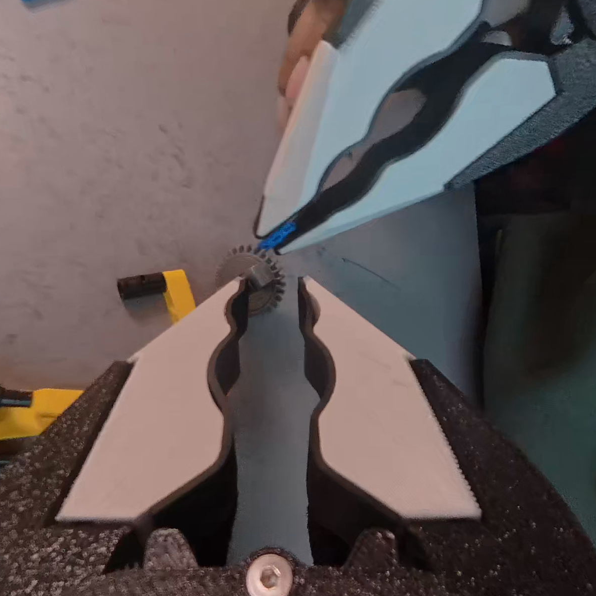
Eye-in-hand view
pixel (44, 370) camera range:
12.3 cm.
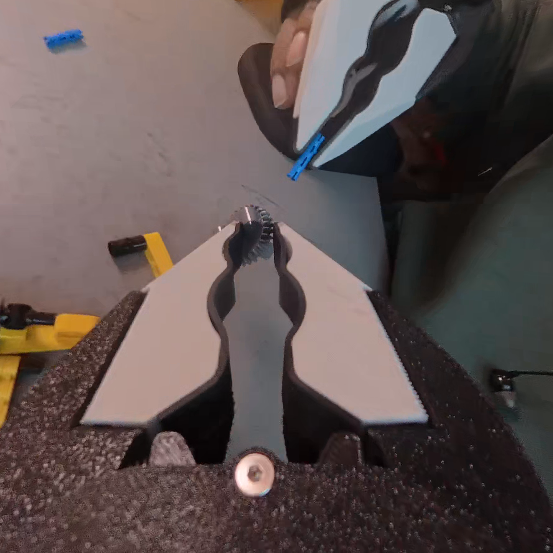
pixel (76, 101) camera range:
17.8 cm.
